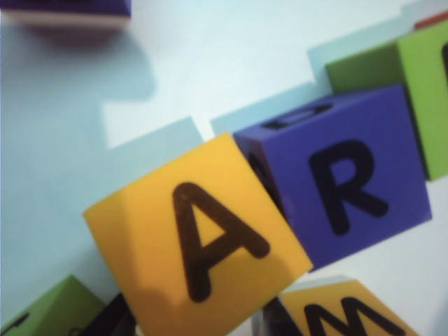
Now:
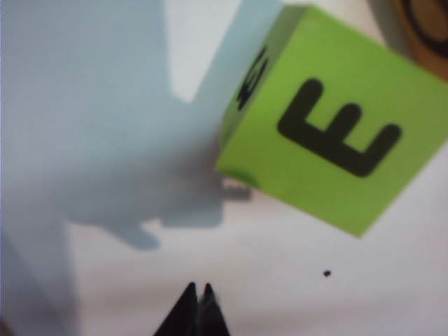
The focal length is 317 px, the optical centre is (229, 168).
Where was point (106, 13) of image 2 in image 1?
out of view
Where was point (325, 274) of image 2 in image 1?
out of view
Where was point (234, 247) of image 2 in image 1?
out of view
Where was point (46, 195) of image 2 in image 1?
out of view
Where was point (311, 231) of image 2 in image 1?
out of view
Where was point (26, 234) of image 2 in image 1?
out of view
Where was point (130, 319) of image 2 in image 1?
out of view
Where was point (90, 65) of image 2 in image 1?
out of view
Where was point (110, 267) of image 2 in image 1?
out of view
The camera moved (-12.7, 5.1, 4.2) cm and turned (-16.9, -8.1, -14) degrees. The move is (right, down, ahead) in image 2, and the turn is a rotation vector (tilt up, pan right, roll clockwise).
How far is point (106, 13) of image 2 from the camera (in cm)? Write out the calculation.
Same point in image 1: out of view, so can't triangulate
Depth by eye ~ 13.1 cm
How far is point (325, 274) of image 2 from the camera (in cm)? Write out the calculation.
Same point in image 1: out of view, so can't triangulate
Depth by eye ~ 18.4 cm
